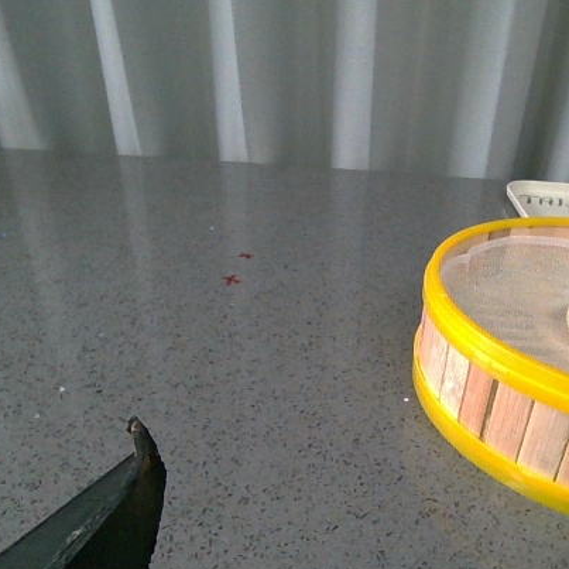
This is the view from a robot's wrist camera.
Figure out the distance from the fingertips to the yellow-rimmed bamboo steamer.
A. 33.6 cm B. 15.7 cm C. 23.0 cm
B
